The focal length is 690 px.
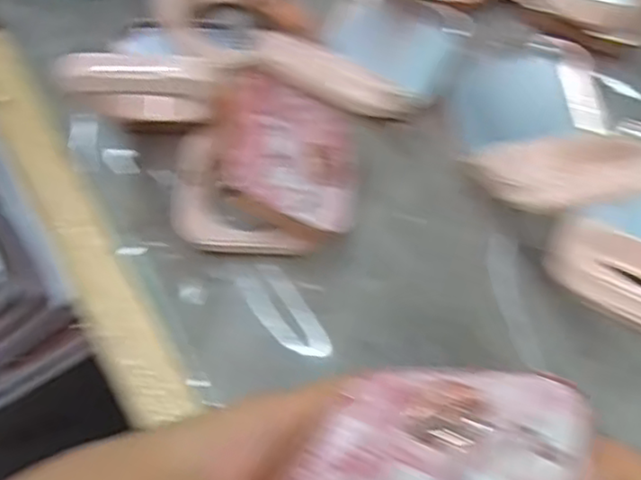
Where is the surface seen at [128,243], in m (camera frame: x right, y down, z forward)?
(-0.104, 0.002, 0.370)

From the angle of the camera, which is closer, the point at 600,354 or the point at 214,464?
the point at 214,464

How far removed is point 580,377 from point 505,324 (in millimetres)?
43

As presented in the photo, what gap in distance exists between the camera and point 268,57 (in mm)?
331

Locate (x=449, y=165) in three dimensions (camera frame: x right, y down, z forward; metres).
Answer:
(0.072, -0.042, 0.385)

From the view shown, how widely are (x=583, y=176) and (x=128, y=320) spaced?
0.754ft

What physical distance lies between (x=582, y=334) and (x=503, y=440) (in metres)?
0.186

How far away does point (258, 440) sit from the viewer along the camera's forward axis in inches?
8.22

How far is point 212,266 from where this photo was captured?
0.375 m

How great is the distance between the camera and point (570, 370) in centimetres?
34.3

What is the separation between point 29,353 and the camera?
49.4 centimetres

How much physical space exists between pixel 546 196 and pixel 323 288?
12.2 centimetres

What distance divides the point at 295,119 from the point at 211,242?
79mm

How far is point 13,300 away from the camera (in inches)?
16.34

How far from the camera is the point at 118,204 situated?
380 millimetres

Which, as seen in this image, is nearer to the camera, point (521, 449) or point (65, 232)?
point (521, 449)

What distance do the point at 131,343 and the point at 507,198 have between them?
0.633 feet

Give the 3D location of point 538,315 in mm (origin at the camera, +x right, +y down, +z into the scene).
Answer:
(111, 39, 355)

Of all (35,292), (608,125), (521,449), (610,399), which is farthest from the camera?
(35,292)

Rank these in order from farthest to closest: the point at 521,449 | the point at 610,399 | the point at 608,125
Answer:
the point at 608,125
the point at 610,399
the point at 521,449

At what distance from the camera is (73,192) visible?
0.376m

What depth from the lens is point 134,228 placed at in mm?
376

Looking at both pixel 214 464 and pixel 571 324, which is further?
pixel 571 324
